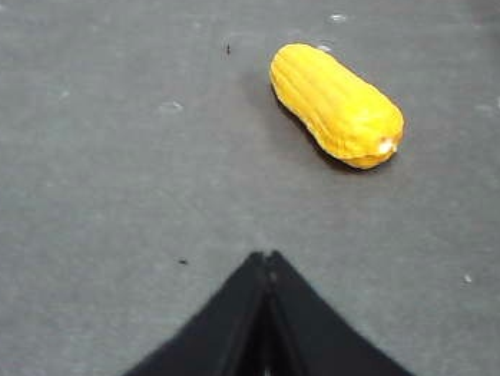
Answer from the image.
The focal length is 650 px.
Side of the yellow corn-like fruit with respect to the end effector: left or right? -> right
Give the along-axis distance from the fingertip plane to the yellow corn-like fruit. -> 9.4 in
